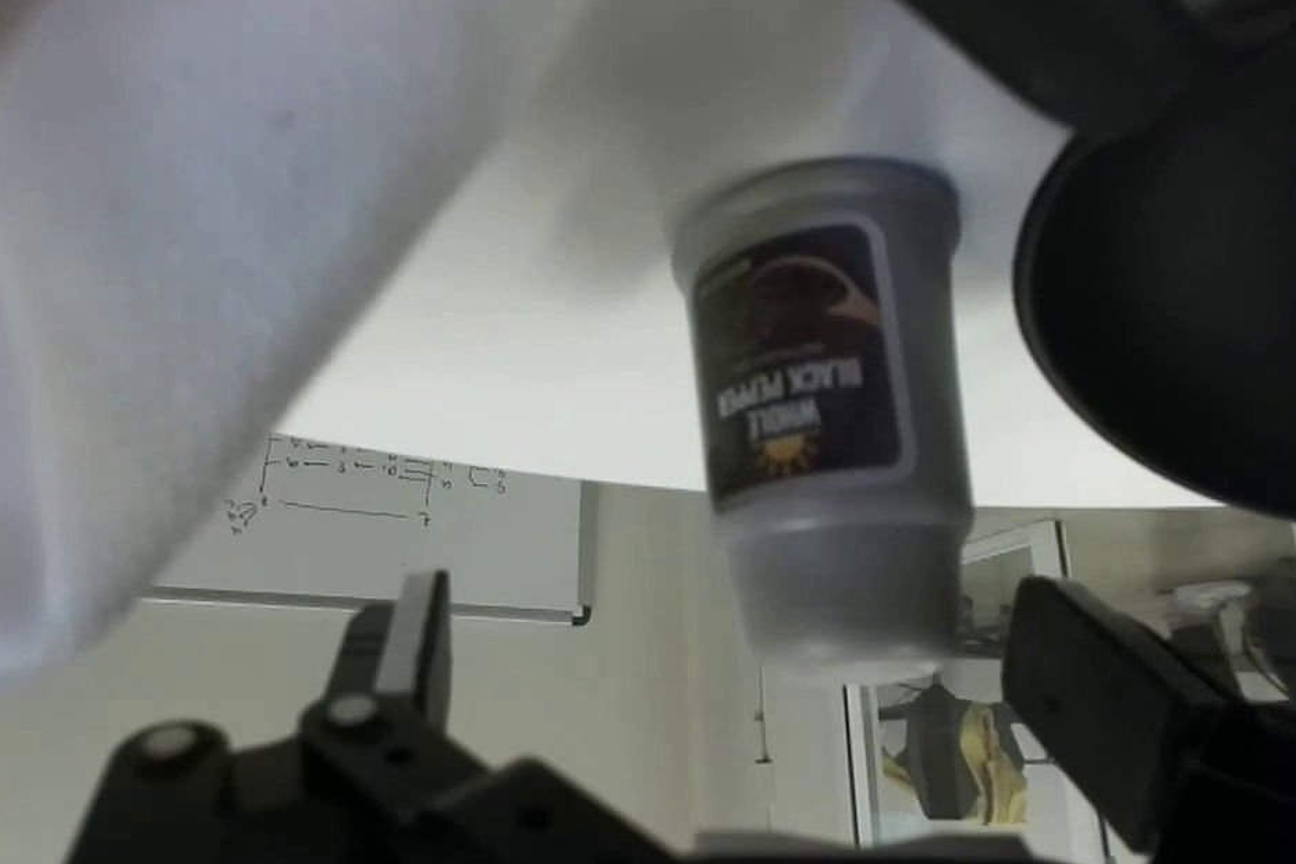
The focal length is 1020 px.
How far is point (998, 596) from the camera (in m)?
3.642
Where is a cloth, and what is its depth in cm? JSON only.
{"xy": [176, 156], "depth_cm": 7.3}
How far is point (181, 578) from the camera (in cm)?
132.2
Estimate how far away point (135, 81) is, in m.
0.074
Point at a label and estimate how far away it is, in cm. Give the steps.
Pixel: (794, 333)
Edges: (698, 374), (895, 346)
Apparent span = sqrt((895 - 698)^2 + (374 - 346)^2) = 199 px
Real span ≈ 2.9 cm
Distance from the camera = focal length * real span / apparent span = 1020 * 2.9 / 199 = 14.9 cm
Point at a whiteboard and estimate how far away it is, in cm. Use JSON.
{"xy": [343, 518], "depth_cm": 139.4}
